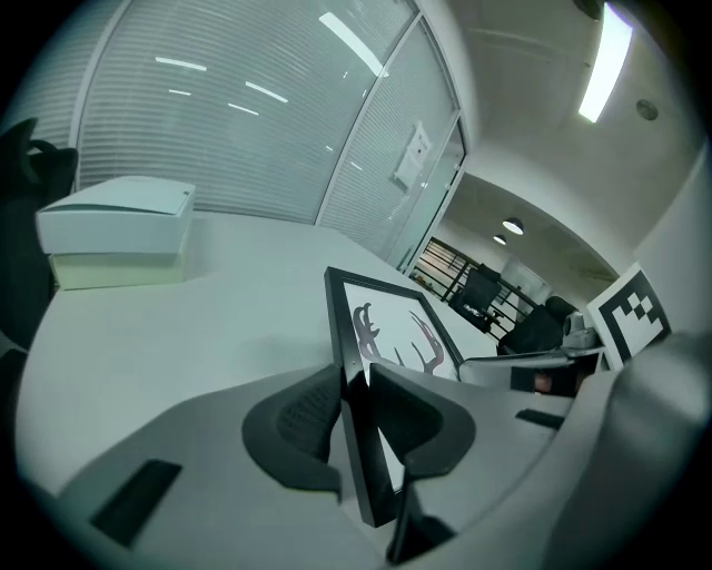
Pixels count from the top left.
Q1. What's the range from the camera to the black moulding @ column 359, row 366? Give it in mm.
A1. around 111 mm

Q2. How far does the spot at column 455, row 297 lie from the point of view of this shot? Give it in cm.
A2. around 214.4 cm

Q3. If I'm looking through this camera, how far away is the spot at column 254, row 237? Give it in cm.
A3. around 47.1 cm

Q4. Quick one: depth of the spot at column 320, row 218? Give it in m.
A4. around 0.946 m

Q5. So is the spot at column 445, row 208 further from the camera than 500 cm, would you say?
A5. no

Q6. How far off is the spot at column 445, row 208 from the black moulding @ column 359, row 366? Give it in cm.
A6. around 296.1 cm

